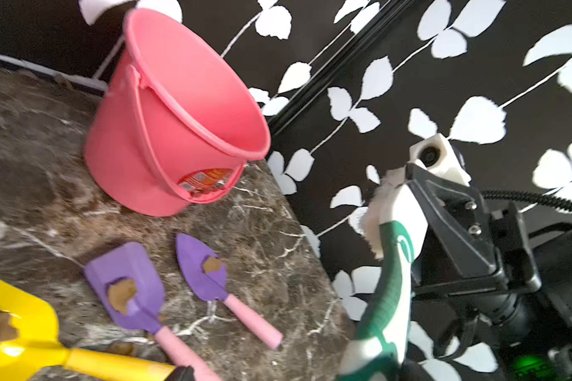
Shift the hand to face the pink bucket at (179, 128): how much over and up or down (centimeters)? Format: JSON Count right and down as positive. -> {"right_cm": -11.7, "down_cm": -3.0}
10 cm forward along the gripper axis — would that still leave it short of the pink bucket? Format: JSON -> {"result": true}
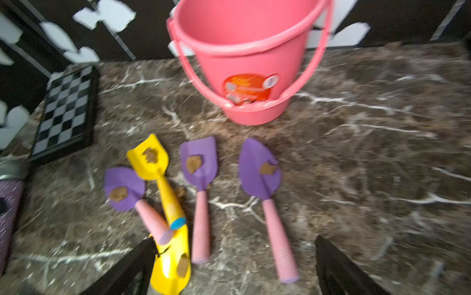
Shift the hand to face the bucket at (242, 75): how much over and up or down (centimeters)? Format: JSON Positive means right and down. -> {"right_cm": 1.1, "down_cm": -7.4}
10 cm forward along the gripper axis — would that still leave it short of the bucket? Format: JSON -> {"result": true}
